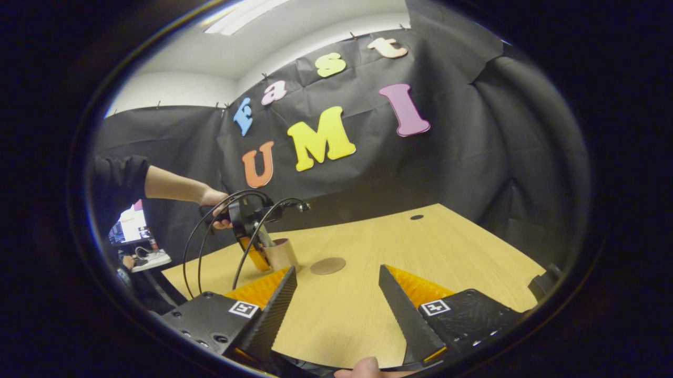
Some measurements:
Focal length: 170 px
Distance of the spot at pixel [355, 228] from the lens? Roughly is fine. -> 27 inches
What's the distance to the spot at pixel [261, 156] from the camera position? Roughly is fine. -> 40 inches
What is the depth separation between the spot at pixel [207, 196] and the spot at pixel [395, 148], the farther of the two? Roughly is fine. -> 13 inches
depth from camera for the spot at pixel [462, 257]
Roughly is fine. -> 9 inches
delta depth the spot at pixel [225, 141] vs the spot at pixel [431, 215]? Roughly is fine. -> 27 inches
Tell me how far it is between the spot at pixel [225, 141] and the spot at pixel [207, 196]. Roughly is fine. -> 50 inches
